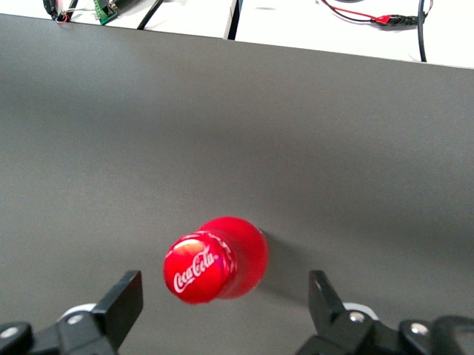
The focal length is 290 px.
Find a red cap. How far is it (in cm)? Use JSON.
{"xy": [200, 262], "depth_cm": 10.9}
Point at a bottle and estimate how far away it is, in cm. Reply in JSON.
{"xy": [218, 262], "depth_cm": 11.1}
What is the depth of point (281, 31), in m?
0.351
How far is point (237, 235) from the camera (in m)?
0.163
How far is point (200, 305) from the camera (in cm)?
27.8
